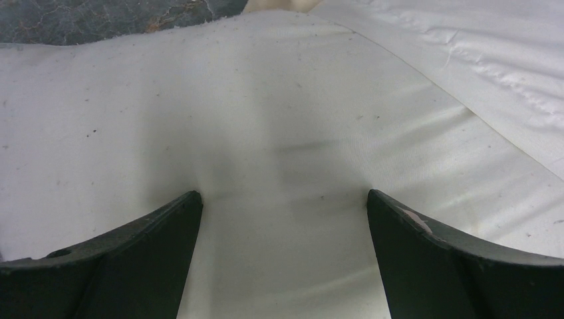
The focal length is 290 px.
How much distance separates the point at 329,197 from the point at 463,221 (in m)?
0.09

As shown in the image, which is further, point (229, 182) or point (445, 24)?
point (445, 24)

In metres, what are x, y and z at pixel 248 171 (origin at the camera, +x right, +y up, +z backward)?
(-0.024, -0.007, -0.181)

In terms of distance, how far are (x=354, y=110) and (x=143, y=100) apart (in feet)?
0.47

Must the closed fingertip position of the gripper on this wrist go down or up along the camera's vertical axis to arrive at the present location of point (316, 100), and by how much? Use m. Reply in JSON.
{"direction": "up", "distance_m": 0.059}

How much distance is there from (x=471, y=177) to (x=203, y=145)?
0.581 ft

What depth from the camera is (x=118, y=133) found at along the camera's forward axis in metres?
0.19

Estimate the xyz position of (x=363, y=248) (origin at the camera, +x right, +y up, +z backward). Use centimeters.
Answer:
(4.6, -5.3, -17.1)

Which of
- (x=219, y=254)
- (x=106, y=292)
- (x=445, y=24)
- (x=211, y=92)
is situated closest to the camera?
(x=106, y=292)

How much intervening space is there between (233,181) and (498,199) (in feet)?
0.56

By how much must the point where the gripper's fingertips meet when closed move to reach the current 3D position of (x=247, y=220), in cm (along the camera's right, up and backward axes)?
(-2.2, -1.8, -2.6)

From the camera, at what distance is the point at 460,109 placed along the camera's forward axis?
203mm

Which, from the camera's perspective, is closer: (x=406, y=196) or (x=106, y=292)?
(x=106, y=292)

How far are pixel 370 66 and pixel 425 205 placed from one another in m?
0.10

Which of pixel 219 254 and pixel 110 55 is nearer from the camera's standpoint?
pixel 219 254

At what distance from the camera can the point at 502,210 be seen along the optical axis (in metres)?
0.18

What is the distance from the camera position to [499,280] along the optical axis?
0.06 meters

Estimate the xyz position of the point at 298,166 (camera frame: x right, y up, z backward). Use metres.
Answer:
(0.007, -0.004, -0.182)

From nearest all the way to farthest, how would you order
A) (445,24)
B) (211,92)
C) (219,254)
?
(219,254), (211,92), (445,24)

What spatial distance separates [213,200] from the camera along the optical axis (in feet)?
0.58

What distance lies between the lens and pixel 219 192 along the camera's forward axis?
17.9 centimetres

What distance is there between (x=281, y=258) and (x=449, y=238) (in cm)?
10.7

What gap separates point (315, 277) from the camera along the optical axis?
0.17 meters

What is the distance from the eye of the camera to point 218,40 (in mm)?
205

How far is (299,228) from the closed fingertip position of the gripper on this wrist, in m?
0.04

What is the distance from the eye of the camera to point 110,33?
27.8cm

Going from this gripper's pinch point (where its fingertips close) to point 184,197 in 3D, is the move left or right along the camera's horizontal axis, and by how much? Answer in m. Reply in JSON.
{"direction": "left", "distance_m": 0.045}
